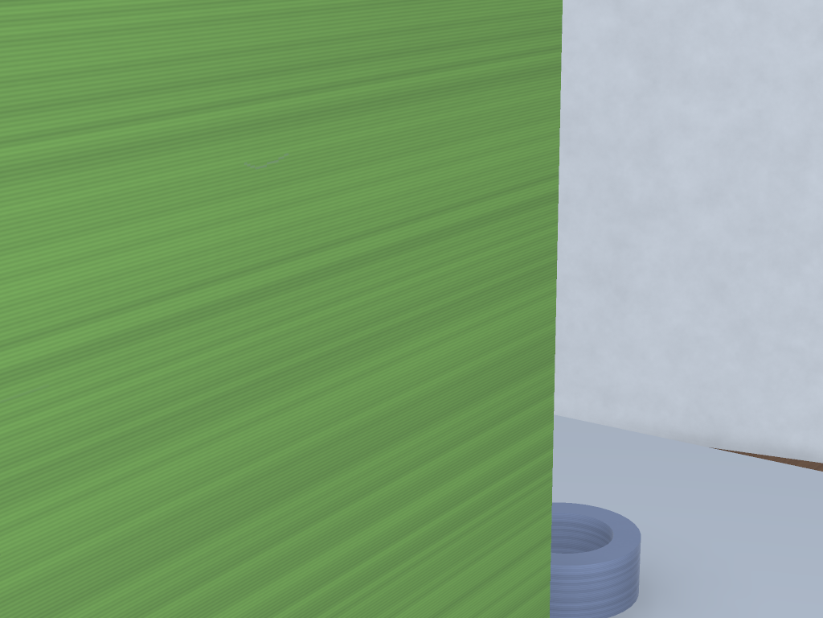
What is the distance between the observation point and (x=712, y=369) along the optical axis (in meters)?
2.860

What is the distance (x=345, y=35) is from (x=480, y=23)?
1.25 inches

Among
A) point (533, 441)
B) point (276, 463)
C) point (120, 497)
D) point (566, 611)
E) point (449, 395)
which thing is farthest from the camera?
point (566, 611)

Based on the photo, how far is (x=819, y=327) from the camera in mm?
2758

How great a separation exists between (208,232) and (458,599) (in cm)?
8.6

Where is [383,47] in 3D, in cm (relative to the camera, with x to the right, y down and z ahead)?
(-0.4, -3.4, 19.5)

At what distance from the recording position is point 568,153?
9.420ft

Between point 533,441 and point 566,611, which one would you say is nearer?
point 533,441

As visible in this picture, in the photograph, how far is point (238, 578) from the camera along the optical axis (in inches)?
7.32

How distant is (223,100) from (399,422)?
6.0cm

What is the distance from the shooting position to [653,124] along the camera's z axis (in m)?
2.791

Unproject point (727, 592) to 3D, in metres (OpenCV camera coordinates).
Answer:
(0.100, 0.090, 0.479)

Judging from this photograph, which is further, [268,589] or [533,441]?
[533,441]

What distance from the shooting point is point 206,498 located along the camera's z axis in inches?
7.04

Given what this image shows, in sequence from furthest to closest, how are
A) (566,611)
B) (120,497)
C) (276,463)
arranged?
(566,611) → (276,463) → (120,497)

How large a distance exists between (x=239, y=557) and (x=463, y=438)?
0.051 metres

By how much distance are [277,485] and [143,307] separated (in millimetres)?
36

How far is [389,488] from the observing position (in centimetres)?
21.2

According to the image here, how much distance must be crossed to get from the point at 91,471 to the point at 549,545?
11.2 centimetres

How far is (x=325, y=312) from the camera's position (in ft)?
0.634

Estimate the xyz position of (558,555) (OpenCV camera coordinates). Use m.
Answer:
(0.045, 0.075, 0.461)

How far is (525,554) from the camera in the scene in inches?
9.80
